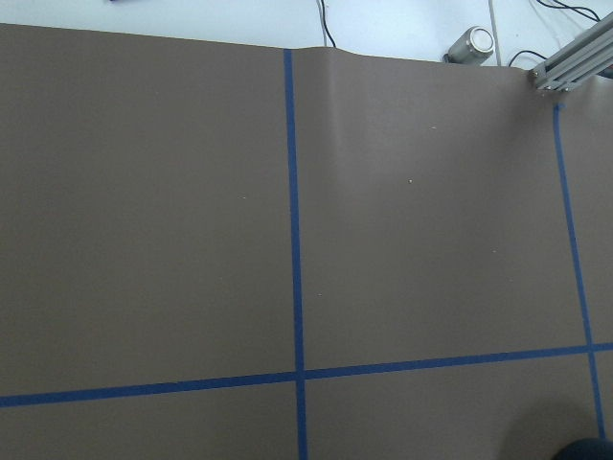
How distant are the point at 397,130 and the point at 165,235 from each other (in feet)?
1.047

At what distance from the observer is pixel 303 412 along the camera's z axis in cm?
49.1

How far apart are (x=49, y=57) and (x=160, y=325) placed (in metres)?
0.321

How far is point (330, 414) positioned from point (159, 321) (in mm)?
215

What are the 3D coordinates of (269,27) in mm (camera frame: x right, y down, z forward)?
(-56, -311, 675)

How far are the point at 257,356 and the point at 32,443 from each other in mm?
229

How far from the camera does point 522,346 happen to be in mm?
571

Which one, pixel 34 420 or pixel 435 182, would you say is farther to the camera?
pixel 435 182

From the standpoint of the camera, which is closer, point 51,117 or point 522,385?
point 51,117

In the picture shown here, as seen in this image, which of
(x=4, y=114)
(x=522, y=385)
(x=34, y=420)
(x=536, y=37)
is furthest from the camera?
(x=536, y=37)

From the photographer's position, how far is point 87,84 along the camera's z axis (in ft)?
1.627

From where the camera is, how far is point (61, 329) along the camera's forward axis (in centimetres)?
44.8

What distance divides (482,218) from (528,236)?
0.238ft

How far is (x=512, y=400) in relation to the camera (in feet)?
1.821

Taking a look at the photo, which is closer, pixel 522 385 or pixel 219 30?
pixel 522 385

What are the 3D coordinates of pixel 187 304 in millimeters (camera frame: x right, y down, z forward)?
(-129, 78, 481)

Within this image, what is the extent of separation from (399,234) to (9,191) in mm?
438

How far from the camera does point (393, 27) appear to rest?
0.741 m

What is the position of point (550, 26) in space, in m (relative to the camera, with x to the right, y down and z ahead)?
(0.456, -0.385, 0.828)

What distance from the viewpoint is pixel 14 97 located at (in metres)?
0.475

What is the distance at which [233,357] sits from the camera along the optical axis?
1.585 ft

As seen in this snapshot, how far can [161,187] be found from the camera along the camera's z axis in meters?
0.496

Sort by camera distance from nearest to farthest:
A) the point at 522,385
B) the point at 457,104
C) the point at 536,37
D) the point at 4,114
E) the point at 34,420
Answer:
the point at 34,420
the point at 4,114
the point at 522,385
the point at 457,104
the point at 536,37
